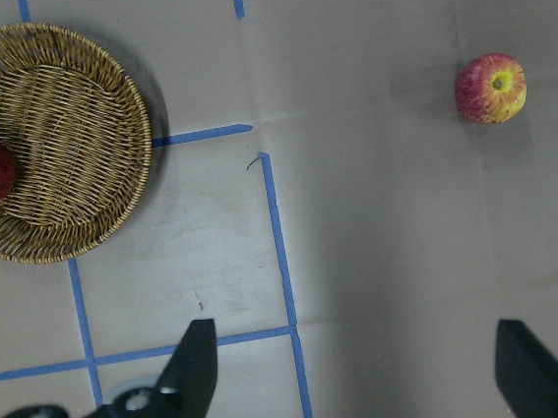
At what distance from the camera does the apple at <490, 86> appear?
I'd say 44.4 centimetres.
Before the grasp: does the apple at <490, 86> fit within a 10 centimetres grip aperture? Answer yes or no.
Yes
